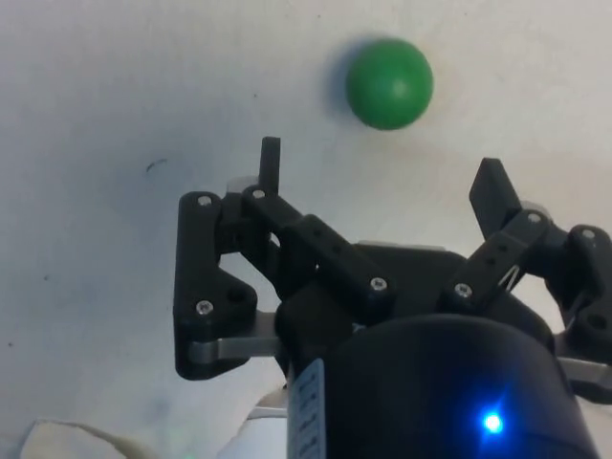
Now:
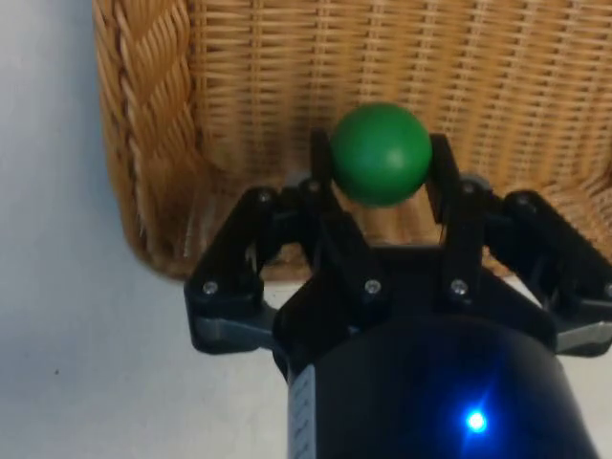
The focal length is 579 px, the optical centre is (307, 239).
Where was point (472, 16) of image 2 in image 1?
out of view
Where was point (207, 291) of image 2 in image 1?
moved
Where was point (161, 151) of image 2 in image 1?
out of view
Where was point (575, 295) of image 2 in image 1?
moved
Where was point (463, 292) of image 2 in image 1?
moved
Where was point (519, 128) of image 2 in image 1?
out of view
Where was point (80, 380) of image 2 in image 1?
out of view
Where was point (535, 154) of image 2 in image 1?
out of view
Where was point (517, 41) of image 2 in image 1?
out of view
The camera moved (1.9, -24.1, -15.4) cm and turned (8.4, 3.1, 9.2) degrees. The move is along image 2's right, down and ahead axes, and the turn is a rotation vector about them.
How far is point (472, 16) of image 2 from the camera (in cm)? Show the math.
Match in image 1: out of view, so can't triangulate
Depth ~ 28.7 cm
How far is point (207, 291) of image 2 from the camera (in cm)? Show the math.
Match in image 1: it moved, so can't triangulate
Depth ~ 14.9 cm
